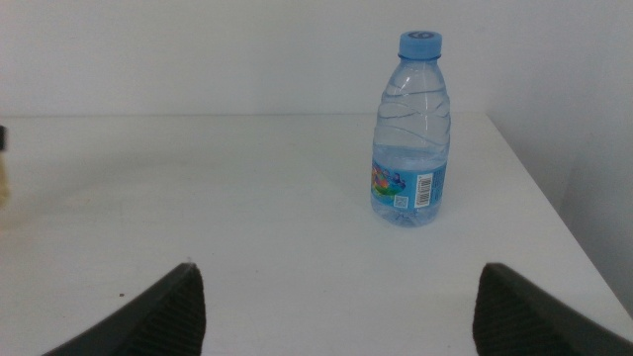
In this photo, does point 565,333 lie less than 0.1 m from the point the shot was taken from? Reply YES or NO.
YES
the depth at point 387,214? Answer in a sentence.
It's 0.398 m away.
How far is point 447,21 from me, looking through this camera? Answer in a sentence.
The camera is 0.556 m from point 447,21.
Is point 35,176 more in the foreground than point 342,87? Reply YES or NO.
YES
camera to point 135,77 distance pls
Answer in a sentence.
It's roughly 0.605 m from the lens.
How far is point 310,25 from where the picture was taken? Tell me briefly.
Around 0.562 m.
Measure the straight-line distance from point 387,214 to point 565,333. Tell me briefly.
Best guess: 0.318 m.
